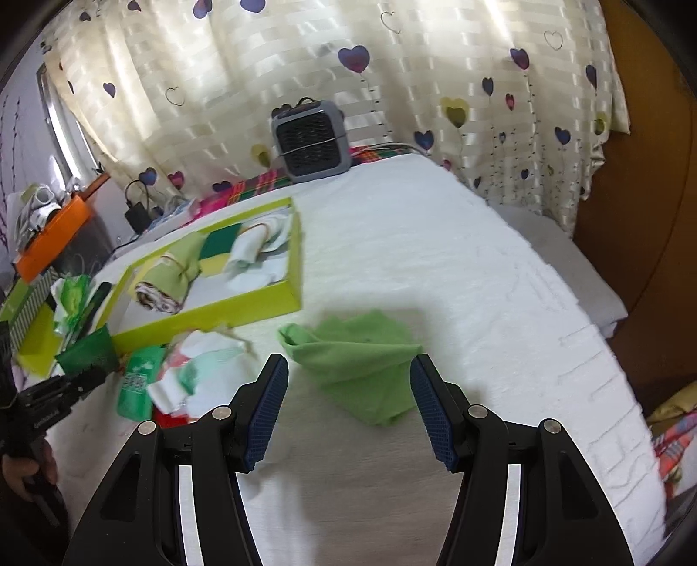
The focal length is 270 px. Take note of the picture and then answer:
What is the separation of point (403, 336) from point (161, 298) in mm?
230

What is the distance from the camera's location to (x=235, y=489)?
1.87 inches

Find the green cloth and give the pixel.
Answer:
(362, 362)

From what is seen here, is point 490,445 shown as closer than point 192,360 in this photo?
Yes

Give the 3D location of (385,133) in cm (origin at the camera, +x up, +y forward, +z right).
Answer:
(35.2, 51.8, 8.6)

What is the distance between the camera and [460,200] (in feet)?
0.919

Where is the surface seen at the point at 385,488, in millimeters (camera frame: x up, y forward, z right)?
(-102, 111, 20)

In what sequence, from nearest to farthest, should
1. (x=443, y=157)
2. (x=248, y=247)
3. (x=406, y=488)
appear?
(x=406, y=488), (x=248, y=247), (x=443, y=157)

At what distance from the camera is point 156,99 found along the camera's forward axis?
0.324 metres

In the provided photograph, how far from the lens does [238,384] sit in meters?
0.153

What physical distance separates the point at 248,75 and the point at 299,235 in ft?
1.308

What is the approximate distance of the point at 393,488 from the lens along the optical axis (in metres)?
0.110

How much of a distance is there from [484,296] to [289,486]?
18.3cm

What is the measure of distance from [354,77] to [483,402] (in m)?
0.573

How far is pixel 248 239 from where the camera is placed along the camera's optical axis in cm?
23.2

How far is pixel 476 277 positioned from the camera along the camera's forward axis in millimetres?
196

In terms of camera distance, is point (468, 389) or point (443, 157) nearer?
point (468, 389)

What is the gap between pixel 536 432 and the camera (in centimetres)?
6.1
